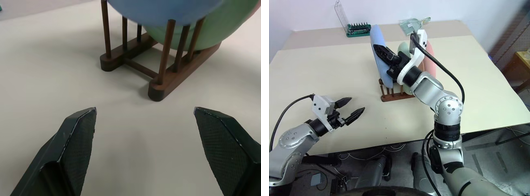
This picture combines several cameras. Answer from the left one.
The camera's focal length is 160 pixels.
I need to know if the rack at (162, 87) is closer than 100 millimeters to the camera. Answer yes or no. No
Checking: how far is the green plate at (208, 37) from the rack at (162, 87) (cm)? ~10.1 centimeters
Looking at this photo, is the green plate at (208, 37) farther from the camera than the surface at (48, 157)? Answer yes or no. Yes
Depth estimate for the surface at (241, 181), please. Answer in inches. Its depth is about 2.4 inches.
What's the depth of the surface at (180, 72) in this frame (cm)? 22.5 centimeters or so.
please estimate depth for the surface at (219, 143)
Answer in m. 0.075 meters, roughly.
